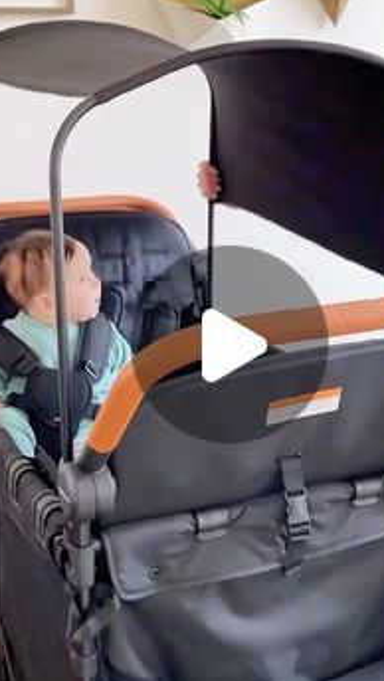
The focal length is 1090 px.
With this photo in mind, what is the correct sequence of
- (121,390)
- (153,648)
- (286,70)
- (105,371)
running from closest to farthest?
(121,390)
(153,648)
(286,70)
(105,371)

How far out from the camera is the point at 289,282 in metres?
2.23

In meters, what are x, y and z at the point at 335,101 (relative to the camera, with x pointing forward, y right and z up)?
(1.47, 0.19, 0.32)

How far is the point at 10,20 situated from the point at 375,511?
52.6 inches

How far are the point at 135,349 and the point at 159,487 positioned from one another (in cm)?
83

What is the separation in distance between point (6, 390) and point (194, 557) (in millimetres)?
692

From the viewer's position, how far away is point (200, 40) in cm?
217

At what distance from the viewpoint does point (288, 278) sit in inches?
88.9

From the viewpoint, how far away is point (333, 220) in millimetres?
1633

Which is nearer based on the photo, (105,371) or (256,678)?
(256,678)

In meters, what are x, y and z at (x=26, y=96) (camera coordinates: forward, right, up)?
(2.20, -0.33, 0.49)

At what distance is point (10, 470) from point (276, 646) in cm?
37

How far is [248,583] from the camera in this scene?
1.23 metres

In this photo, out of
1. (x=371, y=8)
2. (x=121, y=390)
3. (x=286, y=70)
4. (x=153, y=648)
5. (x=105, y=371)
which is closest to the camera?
(x=121, y=390)

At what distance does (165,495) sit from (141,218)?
36.6 inches

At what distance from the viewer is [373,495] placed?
125 centimetres

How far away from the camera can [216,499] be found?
118 centimetres

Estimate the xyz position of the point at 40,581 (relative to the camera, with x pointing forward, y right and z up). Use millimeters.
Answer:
(1352, -186, -296)

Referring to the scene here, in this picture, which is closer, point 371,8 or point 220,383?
point 220,383

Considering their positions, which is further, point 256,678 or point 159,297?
point 159,297

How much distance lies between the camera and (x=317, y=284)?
8.09 ft

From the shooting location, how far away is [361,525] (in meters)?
1.26

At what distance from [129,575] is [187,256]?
0.96 metres
